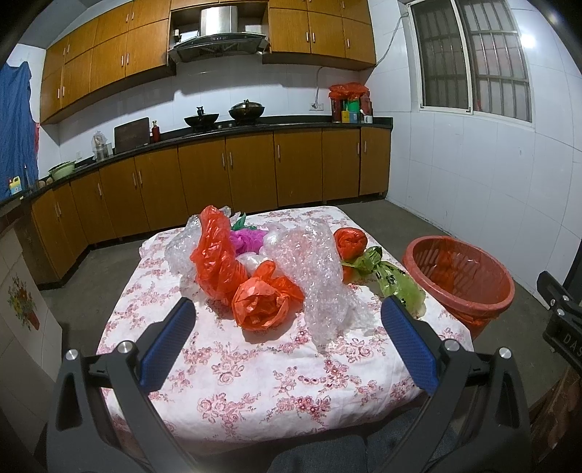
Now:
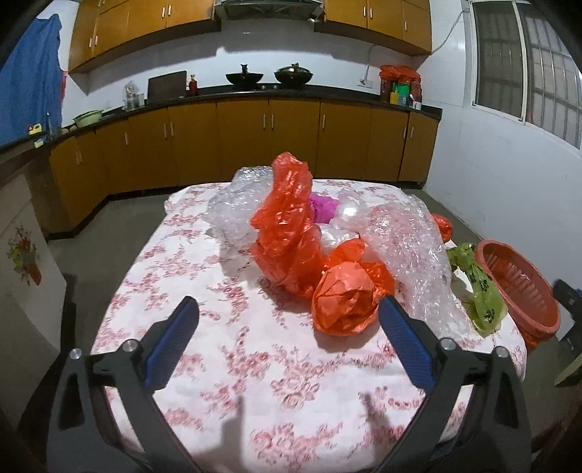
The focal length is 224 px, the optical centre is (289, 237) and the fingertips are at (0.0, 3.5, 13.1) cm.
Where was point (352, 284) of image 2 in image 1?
[251, 291]
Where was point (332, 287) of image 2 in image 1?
[240, 295]
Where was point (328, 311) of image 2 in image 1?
[239, 312]
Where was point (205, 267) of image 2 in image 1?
[170, 295]
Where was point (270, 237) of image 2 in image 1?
[201, 268]
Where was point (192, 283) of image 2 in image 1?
[161, 308]
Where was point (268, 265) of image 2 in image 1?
[206, 287]
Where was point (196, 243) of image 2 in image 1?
[163, 279]
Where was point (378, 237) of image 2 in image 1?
[281, 256]
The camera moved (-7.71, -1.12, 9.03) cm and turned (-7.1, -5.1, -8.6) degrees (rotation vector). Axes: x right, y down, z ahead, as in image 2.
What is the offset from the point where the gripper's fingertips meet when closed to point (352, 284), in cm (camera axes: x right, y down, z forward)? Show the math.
Match in image 1: (251, 291)
Lens distortion: small
Without the rotation = (251, 291) rotated by (7.1, 5.1, 8.6) degrees = (266, 257)
Disparity in x = 266 − 352 = -86 px
Pixels from centre = 266 − 289 = -23 px
Depth = (focal length × move right − pixels from centre × move ahead) ÷ disparity = (224 × (-7.71) − (-23) × 9.03) ÷ (-86) = (-1727.04 − (-207.69)) ÷ (-86) = -1519.35 ÷ (-86) = 17.7 cm
Right of the camera = (x − centre x) × depth ÷ focal length = (352 − 289) × 17.7 ÷ 224 = 5.0 cm
Down from the camera = (y − centre y) × depth ÷ focal length = (284 − 237) × 17.7 ÷ 224 = 3.7 cm
From the fingertips = (right, down, depth) − fingertips = (5.0, 3.7, 17.7) − (0.0, 3.5, 13.1) = (5.0, 0.2, 4.6) cm
If I closed now, would that point be between the fingertips? no
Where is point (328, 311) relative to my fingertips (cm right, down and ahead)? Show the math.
Match in image 1: (239, 312)
Lens distortion: too large to triangulate
Depth by eye ≈ 17.2 cm
Right of the camera ≈ 3.1 cm
Down from the camera ≈ 6.0 cm
From the fingertips = (right, down, depth) − fingertips = (3.1, 6.0, 17.2) − (0.0, 3.5, 13.1) = (3.1, 2.5, 4.1) cm
If I closed now, would that point be between the fingertips? no
